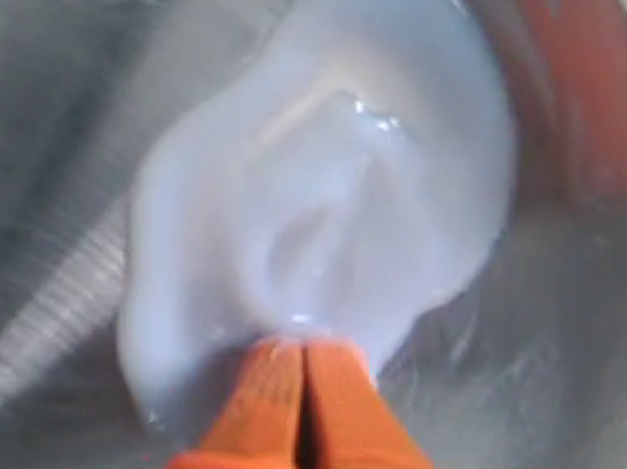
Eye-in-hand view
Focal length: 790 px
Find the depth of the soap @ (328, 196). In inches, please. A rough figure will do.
about 5 in
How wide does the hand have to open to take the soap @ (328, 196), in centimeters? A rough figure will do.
about 5 cm
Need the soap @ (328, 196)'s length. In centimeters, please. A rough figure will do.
about 7 cm
